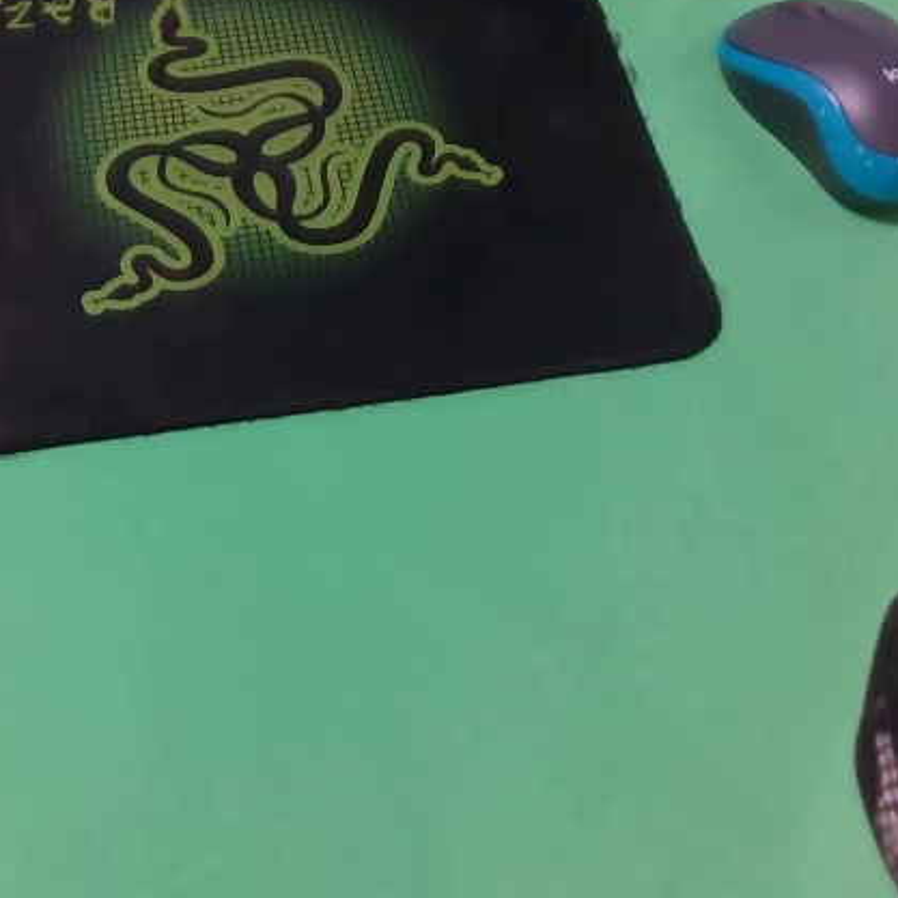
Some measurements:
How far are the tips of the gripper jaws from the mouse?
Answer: 38 centimeters
